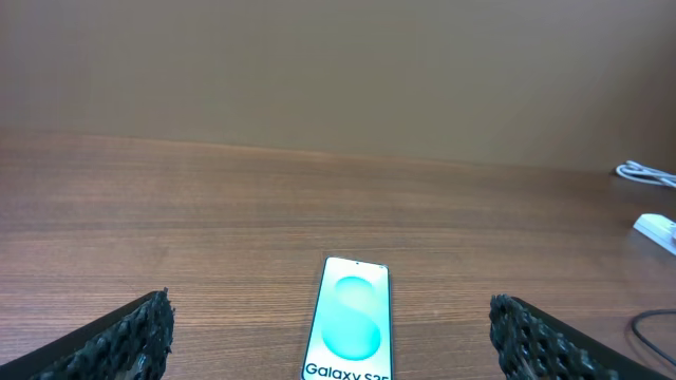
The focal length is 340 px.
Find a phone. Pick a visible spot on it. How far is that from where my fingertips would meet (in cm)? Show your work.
Where the fingertips would meet: pixel (335, 312), depth ≈ 9.5 cm
Phone: pixel (349, 353), depth ≈ 27.7 cm
Forward = object depth - fingertip depth = 27.7 - 9.5 = 18.2 cm
Right of the fingertips ≈ 0.9 cm
Down from the fingertips ≈ 9.8 cm
Distance = sqrt(forward^2 + right^2 + down^2) = sqrt(18.2^2 + 0.9^2 + 9.8^2) = 20.7 cm
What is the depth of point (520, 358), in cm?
8.6
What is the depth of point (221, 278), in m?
0.332
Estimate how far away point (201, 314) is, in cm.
29.3
